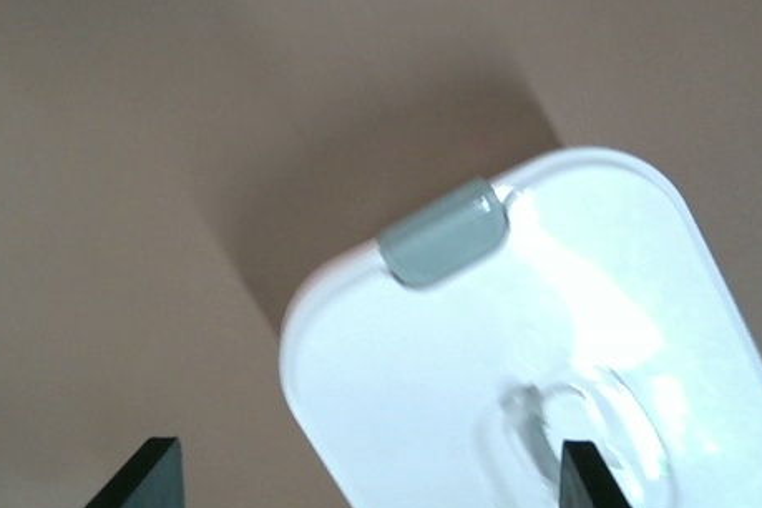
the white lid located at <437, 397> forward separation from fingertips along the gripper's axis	17.9 centimeters
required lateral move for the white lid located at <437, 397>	right
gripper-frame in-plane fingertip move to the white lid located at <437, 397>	2.4 centimeters to the right and 4.3 centimeters down
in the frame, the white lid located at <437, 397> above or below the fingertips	above
